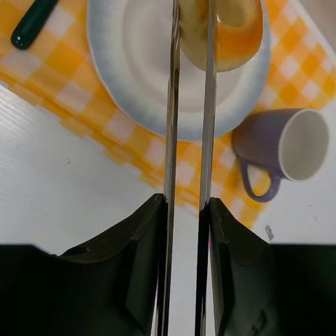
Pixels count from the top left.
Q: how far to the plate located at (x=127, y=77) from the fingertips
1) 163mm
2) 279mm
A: 1
